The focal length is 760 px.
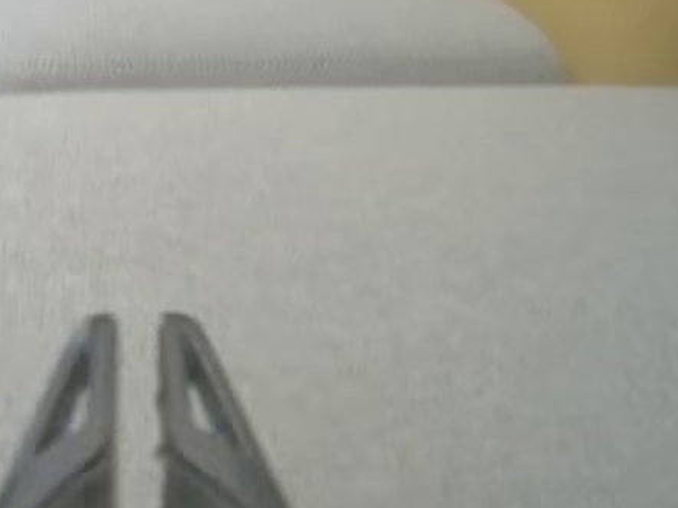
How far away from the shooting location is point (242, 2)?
0.673m

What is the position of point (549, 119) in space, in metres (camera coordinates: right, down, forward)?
(0.117, -0.078, 0.484)

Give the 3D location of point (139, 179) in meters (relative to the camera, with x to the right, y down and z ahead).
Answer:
(-0.093, -0.036, 0.346)

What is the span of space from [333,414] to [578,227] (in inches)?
6.76

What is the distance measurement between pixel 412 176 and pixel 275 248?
3.96 inches

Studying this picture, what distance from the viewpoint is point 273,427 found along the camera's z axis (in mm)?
241

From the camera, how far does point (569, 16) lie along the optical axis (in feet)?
2.694

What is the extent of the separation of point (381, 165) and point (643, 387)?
0.160 m

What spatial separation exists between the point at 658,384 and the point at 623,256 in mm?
76

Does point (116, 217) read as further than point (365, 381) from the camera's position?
Yes

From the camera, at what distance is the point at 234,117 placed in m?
0.428

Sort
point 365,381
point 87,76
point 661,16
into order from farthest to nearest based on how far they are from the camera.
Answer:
point 661,16 → point 87,76 → point 365,381

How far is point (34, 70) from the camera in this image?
0.571 m

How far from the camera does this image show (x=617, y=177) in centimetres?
41.9

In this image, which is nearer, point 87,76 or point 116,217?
point 116,217

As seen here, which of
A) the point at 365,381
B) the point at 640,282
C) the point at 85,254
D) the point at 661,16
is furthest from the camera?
the point at 661,16

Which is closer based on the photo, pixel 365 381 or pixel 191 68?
pixel 365 381

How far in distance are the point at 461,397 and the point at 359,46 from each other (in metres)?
0.464

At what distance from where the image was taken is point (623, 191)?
408mm

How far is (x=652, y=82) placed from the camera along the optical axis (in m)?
0.762

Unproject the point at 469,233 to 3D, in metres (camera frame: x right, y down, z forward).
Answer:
(0.054, -0.009, 0.351)

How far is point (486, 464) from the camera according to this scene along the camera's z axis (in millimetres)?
249

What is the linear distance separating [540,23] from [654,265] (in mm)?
561
